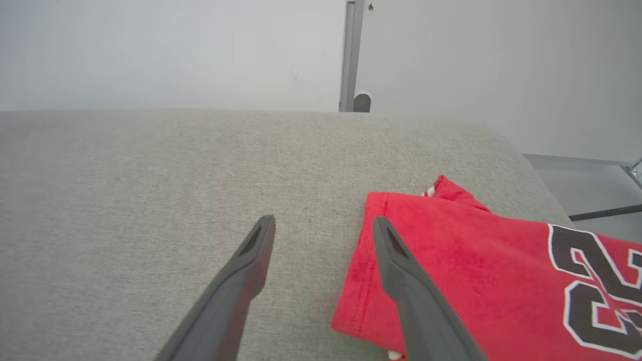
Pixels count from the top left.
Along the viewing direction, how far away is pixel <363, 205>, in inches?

9.6

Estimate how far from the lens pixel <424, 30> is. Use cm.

55.2

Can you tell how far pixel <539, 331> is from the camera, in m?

0.152

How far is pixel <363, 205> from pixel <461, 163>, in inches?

6.0

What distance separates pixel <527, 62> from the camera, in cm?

58.9

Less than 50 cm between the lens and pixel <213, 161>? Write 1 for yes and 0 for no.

1

